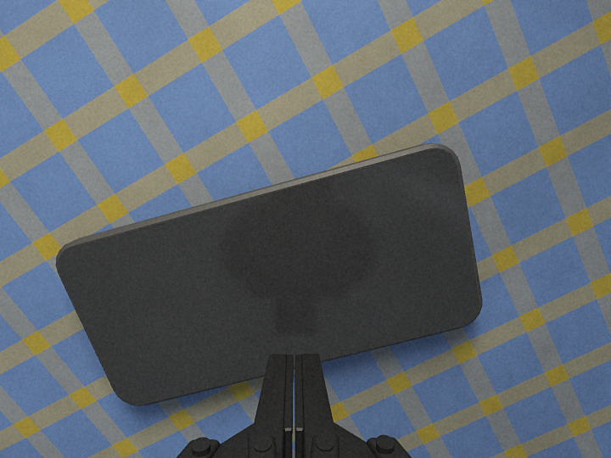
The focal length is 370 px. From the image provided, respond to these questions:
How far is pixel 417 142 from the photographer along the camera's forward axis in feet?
0.462

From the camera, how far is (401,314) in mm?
150

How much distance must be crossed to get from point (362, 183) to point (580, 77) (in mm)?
88

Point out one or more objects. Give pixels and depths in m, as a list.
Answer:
- phone [278,276]: 0.145 m

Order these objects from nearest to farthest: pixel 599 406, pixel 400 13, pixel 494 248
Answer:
pixel 400 13 < pixel 494 248 < pixel 599 406

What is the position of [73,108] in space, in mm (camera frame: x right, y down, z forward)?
(-85, -44, 136)

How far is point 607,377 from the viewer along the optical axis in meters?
0.168

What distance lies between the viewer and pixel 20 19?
5.05 inches

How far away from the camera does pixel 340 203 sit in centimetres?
13.8

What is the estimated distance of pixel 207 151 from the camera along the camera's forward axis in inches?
5.53

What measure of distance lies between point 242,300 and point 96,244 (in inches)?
2.33

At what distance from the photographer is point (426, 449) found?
17.7cm

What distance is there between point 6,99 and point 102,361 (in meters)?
0.107

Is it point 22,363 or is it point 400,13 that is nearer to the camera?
point 400,13

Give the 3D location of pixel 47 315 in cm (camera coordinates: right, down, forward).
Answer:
(-10.9, 3.6, 15.7)

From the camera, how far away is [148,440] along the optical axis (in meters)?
0.174

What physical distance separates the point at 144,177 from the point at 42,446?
0.140 metres

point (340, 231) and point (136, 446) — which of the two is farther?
point (136, 446)
